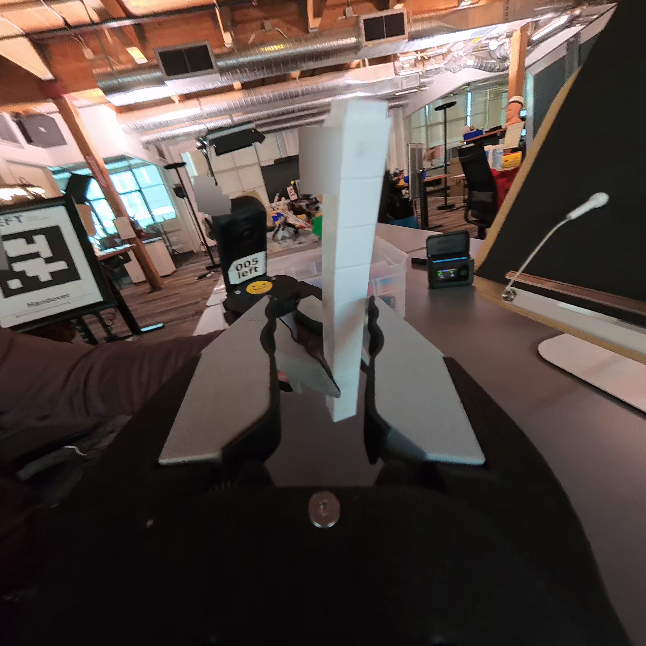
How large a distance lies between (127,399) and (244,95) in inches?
249.96

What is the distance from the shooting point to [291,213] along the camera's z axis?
1.589 m

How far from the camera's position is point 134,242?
14.802ft

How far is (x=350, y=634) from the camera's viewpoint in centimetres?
3.7

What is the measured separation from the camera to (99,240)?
14.207ft

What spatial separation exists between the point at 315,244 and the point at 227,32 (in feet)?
14.287

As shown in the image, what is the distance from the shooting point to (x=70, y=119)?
12.459ft

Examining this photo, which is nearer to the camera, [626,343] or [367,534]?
[367,534]

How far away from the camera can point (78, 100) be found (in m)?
4.007

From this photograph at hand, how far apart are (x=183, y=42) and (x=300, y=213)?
158.48 inches

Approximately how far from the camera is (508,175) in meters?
2.154

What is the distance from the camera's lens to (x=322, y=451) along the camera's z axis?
0.816ft

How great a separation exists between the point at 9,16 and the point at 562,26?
757.6cm

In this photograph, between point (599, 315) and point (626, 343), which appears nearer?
point (626, 343)

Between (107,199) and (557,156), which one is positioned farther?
(107,199)

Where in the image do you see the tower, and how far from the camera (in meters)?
[350,262], 0.131 meters

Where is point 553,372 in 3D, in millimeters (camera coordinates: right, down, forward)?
(232, 50, 273)

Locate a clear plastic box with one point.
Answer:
[388,258]

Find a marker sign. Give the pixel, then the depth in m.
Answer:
(38, 255), 0.654 m

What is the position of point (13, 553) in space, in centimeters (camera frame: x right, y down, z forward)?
(-32.0, 23.9, 28.1)
